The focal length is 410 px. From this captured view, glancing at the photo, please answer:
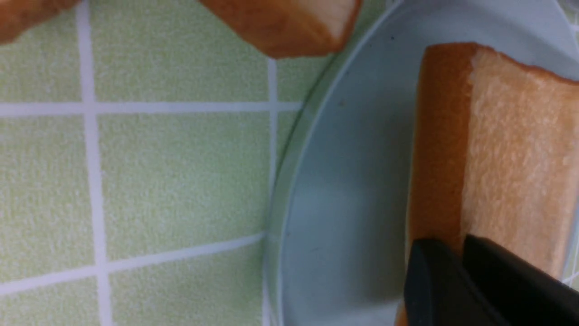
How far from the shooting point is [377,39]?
0.465ft

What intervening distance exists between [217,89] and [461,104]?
6.6 cm

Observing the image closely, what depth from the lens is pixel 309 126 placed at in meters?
0.123

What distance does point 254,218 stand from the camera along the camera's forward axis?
0.127 meters

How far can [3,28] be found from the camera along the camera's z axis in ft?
0.193

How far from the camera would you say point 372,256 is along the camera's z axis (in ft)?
0.518

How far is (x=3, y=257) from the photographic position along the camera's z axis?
90 mm

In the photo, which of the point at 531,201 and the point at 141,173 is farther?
the point at 531,201

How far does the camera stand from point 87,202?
9.8 cm

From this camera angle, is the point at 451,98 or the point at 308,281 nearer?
the point at 451,98

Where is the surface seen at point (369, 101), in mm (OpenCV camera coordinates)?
(27, -23, 144)

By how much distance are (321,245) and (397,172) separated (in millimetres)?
42

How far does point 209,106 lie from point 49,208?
0.150 ft

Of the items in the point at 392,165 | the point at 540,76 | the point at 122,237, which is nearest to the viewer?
the point at 122,237

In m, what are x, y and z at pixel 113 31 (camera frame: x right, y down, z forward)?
(-0.042, -0.032, 0.096)

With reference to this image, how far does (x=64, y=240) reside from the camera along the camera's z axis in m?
0.096

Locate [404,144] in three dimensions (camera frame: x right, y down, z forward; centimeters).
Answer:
(4.3, -0.9, 15.7)

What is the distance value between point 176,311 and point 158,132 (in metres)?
0.051

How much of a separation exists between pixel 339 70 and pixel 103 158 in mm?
73

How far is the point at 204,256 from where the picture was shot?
0.119 meters

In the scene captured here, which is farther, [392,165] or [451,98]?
[392,165]

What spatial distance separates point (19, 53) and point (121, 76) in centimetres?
2.1

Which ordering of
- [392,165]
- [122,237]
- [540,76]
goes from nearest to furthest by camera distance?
[122,237]
[540,76]
[392,165]
